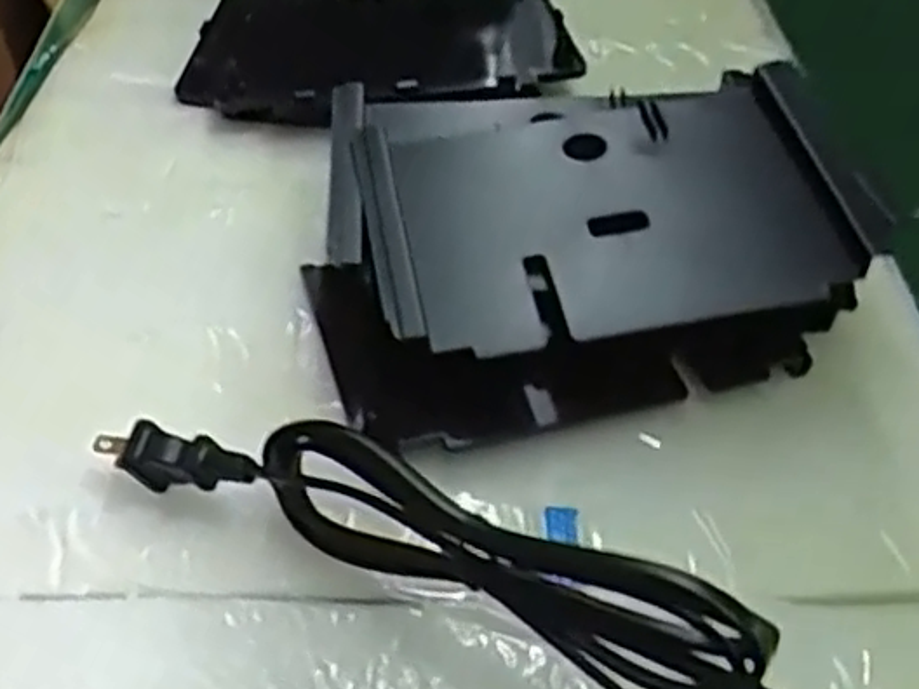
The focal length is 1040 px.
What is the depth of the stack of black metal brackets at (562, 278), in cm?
42.8
